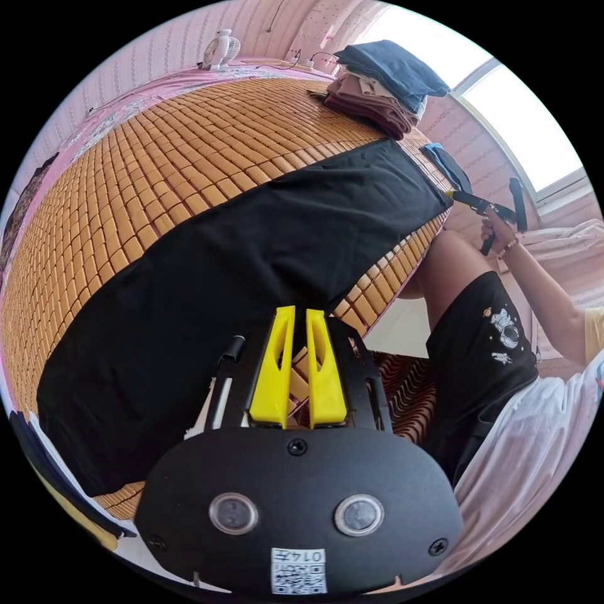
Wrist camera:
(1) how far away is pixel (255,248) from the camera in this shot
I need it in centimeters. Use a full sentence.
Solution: Pixel (255,248) lies at roughly 19.2 centimeters from the camera.
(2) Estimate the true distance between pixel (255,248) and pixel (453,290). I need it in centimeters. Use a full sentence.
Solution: The distance separating pixel (255,248) and pixel (453,290) is roughly 35.7 centimeters.
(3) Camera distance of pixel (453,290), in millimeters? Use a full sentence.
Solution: From the viewpoint of this photo, pixel (453,290) is 274 millimeters away.
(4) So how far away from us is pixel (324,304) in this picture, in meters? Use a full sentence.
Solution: Pixel (324,304) sits 0.206 meters from the camera.
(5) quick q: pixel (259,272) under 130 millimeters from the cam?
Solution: Nope.
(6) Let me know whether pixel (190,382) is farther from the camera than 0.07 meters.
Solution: Yep.
